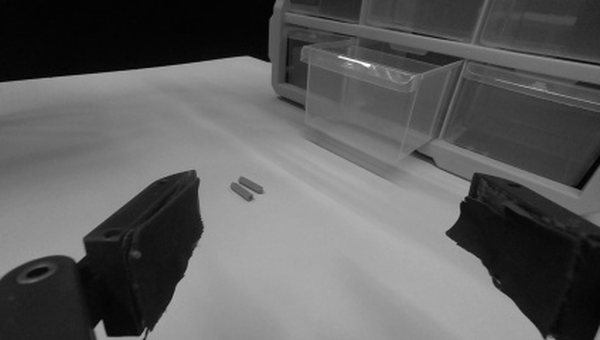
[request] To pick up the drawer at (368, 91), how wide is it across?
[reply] Around 0.130 m across.
